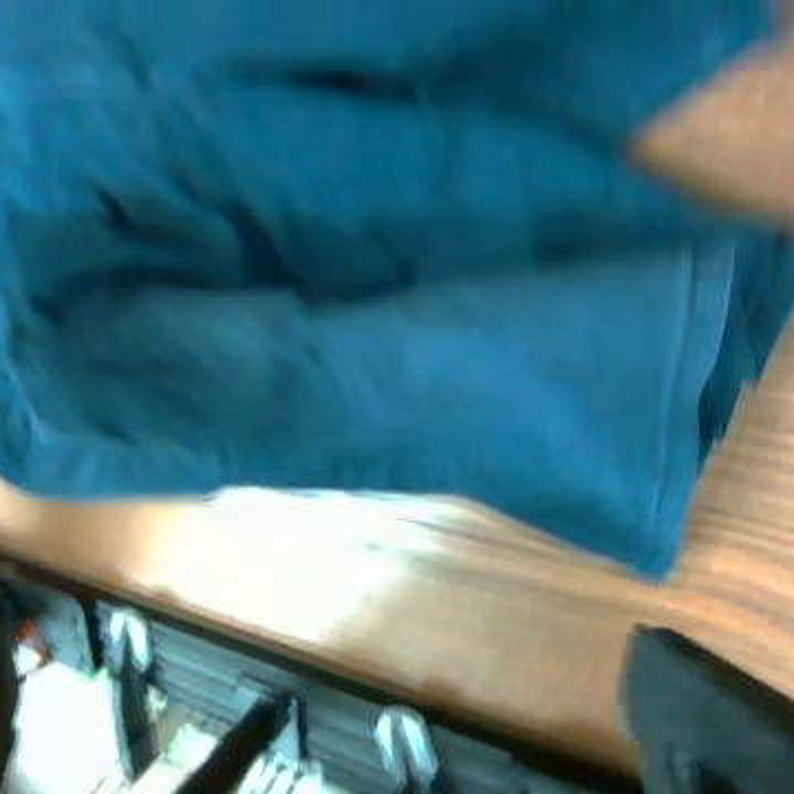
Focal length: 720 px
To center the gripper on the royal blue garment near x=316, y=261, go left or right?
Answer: To line up with the royal blue garment, the gripper must shift left.
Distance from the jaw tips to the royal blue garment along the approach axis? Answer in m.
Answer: Measured along the approach axis, the fingertips are short of the royal blue garment by 0.266 m.
